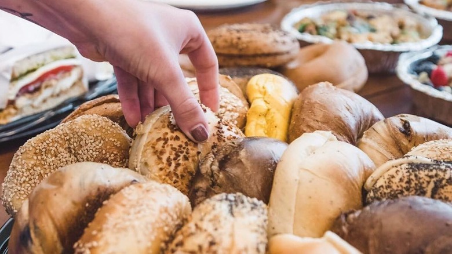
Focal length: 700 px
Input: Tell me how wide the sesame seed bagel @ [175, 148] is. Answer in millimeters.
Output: 89
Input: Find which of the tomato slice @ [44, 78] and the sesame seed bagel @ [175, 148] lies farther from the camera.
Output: tomato slice
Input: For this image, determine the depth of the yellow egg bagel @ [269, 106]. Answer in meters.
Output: 0.659
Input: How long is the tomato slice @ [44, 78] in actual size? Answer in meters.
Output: 0.082
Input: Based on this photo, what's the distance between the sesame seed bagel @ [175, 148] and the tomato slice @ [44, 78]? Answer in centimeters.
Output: 40.6
